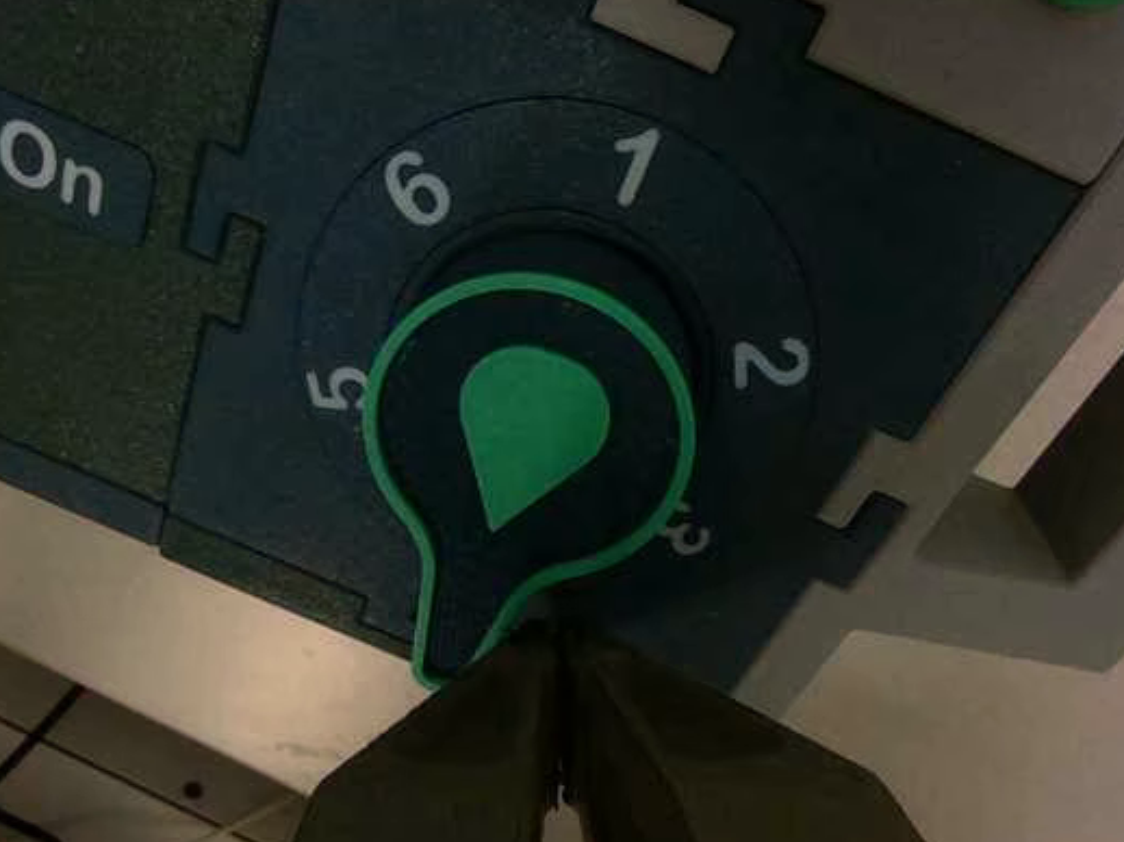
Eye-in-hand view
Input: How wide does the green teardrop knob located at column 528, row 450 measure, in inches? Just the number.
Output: 1.6
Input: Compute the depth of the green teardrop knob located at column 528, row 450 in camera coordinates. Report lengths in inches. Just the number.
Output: 4.5
